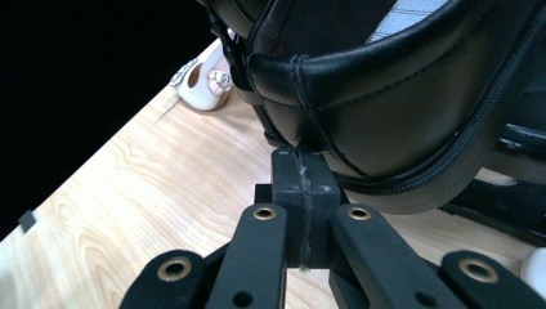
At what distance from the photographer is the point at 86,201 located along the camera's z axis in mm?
402

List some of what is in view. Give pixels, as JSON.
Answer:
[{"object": "black leather shoe", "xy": [386, 97]}]

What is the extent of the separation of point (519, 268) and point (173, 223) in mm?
302

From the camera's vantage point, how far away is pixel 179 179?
1.163ft

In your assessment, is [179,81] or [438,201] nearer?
[438,201]

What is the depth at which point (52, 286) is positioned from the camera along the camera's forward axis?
1.066 ft

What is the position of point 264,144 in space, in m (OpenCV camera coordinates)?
(-0.009, -0.011, 0.334)

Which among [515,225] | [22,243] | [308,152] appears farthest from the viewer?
[22,243]

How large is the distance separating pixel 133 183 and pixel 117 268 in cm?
11.9

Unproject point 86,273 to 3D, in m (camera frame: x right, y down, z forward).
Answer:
(-0.211, 0.136, 0.316)

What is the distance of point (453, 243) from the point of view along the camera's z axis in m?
0.200

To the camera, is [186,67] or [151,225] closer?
[151,225]

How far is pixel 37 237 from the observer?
39.5cm

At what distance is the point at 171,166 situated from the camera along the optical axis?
14.81 inches

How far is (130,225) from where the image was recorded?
13.27 inches

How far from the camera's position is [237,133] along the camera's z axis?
0.367m

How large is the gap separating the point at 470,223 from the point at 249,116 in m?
0.268

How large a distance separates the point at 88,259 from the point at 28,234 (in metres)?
0.157
